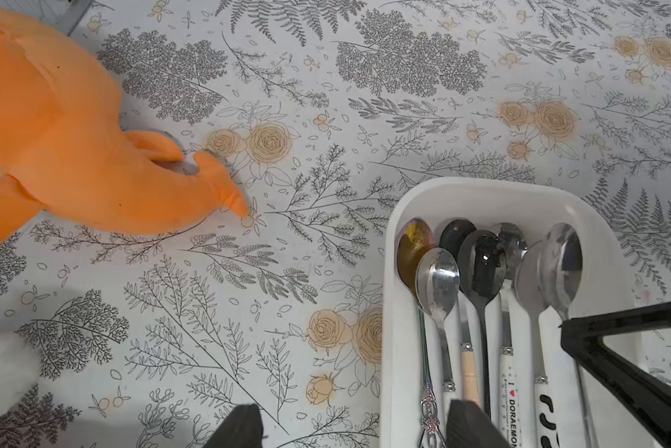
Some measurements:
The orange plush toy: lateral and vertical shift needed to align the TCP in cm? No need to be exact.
Left: 21 cm, then up: 5 cm
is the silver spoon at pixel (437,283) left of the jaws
No
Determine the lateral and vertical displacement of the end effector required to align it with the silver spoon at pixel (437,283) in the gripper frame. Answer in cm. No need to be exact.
Right: 7 cm, then down: 8 cm
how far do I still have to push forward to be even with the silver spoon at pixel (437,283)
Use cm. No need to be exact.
16 cm
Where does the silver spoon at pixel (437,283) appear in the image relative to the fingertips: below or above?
Above
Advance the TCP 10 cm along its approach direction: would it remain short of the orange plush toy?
Yes
